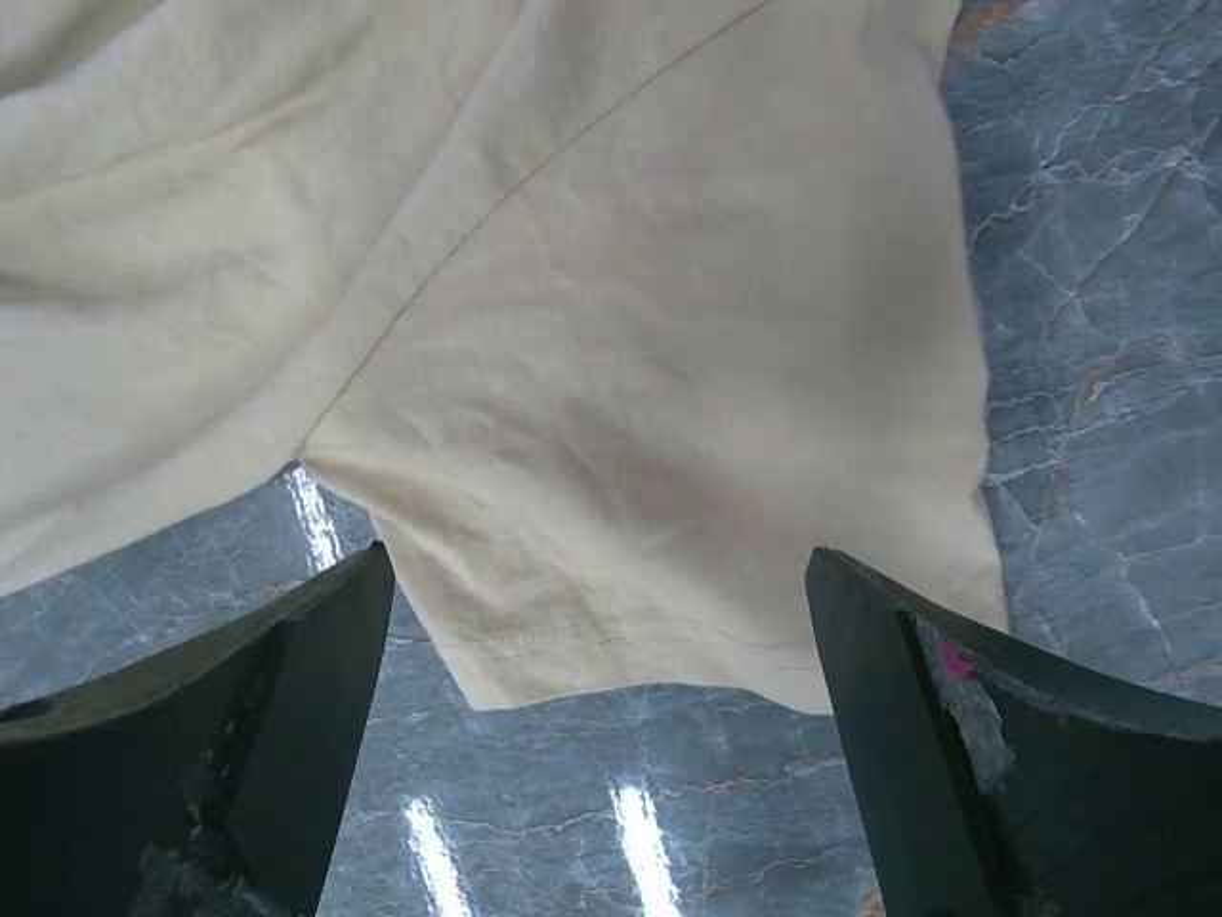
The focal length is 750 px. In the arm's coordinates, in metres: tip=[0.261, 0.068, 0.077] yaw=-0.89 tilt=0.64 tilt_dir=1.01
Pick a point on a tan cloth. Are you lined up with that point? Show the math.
Tan cloth: pixel (587, 285)
Where the gripper would land if lowered straight down: (654, 475)
Offset right in the picture ≈ -0.019 m
Offset up in the picture ≈ 0.053 m
Picture right, in the arm's axes = (cos(yaw), sin(yaw)) = (cos(-0.89), sin(-0.89)) = (0.629, -0.777)
Picture up, in the arm's axes = (-sin(yaw), cos(yaw)) = (0.777, 0.629)
Move = offset right × picture right + offset up × picture up = -0.019 × (0.629, -0.777) + 0.053 × (0.777, 0.629) = (0.029, 0.048) m
Goal = tip + move = (0.261, 0.068) + (0.029, 0.048) = (0.290, 0.116) m
Distance to move = √(0.029² + 0.048²) = 0.056 m
Lined up (within 0.02 m)? 0.056 ≥ 0.02, so no
